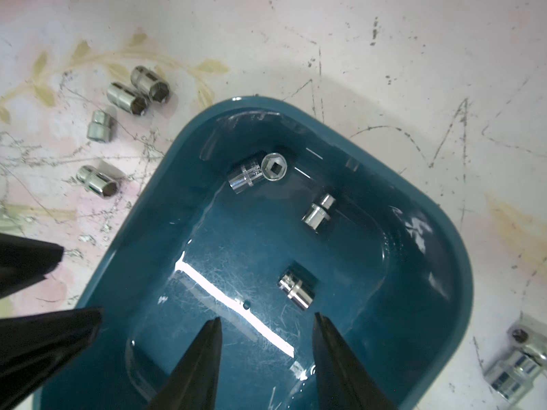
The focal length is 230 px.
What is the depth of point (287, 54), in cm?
18.1
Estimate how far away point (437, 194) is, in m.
0.17
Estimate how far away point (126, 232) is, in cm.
12.8
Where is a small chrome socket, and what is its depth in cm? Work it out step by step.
Position in the image: (148, 81)
Opposite edges: (142, 93), (157, 74)
Size in pixels = √((157 - 142)² + (93 - 74)²) = 24 px
Real size ≈ 1.9 cm
Depth = focal length × real size / size in pixels = 230 × 1.9 / 24 = 18.2 cm
